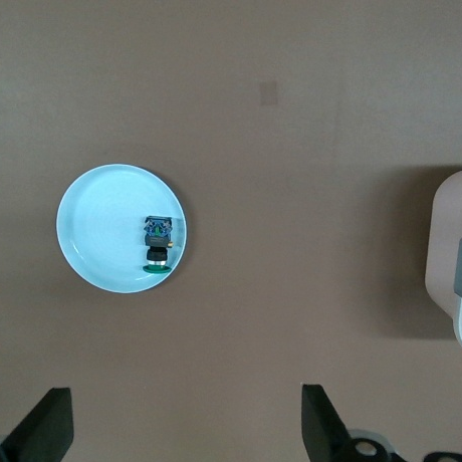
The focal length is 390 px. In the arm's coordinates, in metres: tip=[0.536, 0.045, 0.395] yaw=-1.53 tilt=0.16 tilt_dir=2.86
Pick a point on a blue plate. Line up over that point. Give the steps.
Blue plate: at (104, 208)
Spot straight below the gripper: (221, 221)
Gap right in the picture ≈ -0.166 m
Gap up in the picture ≈ 0.021 m
Picture right, in the arm's axes = (cos(yaw), sin(yaw)) = (cos(-1.53), sin(-1.53)) = (0.041, -0.999)
Picture up, in the arm's axes = (-sin(yaw), cos(yaw)) = (0.999, 0.041)
Move = gap right · picture right + gap up · picture up = -0.166 · (0.041, -0.999) + 0.021 · (0.999, 0.041) = (0.014, 0.167) m
Target = tip + move = (0.536, 0.045) + (0.014, 0.167) = (0.550, 0.212) m
Length of the move = √(0.014² + 0.167²) = 0.168 m
Lined up before moving (within 0.02 m)? 0.168 ≥ 0.02, so no
